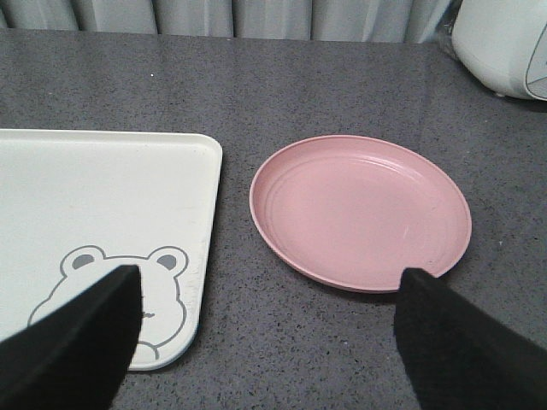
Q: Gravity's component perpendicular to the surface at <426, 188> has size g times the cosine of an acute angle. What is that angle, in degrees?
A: 35
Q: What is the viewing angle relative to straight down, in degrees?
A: 45
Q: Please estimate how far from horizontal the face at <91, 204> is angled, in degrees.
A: 1
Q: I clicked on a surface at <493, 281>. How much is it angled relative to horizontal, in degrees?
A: 0
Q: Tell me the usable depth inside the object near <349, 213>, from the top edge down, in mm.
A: 21
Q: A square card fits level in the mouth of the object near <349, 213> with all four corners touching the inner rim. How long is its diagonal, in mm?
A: 190
